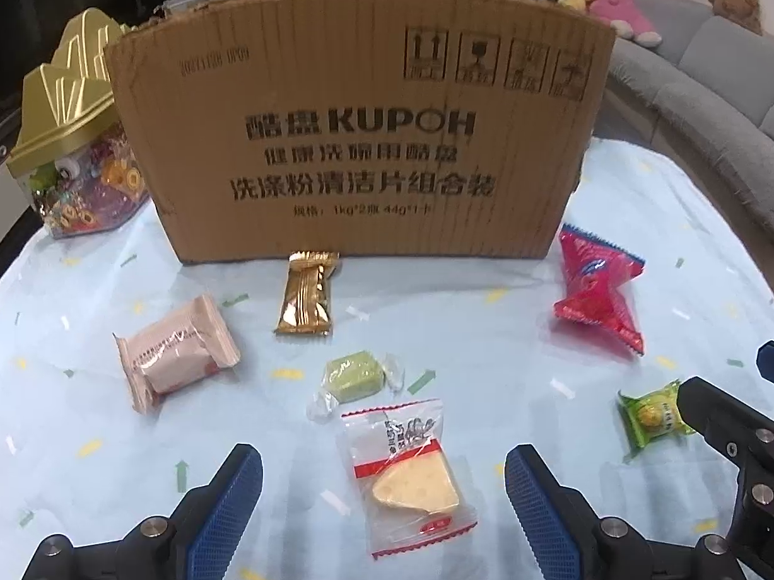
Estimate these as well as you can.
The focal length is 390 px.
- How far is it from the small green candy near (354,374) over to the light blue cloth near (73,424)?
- 163mm
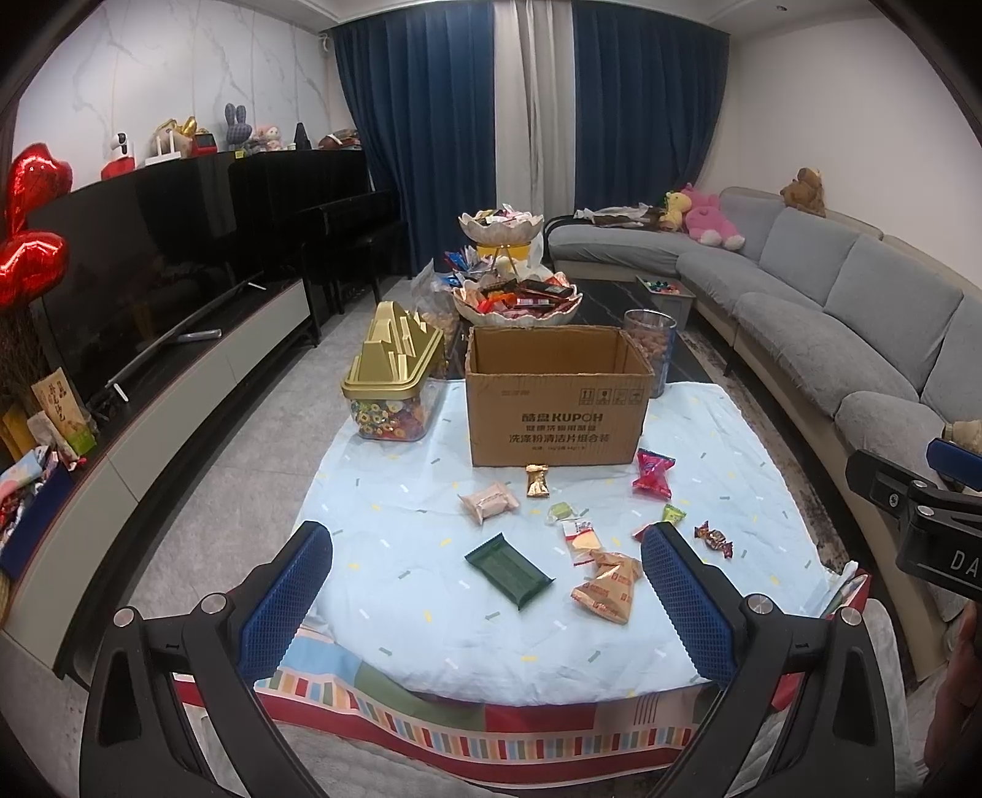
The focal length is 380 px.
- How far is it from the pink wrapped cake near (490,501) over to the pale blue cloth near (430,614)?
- 157mm
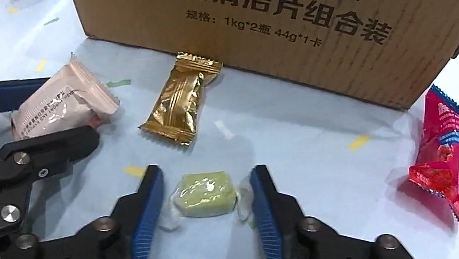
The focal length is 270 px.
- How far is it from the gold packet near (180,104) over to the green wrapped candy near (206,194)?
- 50mm
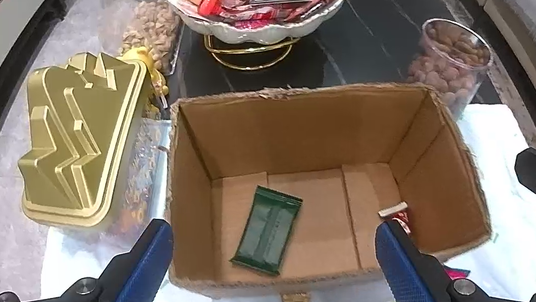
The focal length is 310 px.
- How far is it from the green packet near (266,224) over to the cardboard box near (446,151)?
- 195mm
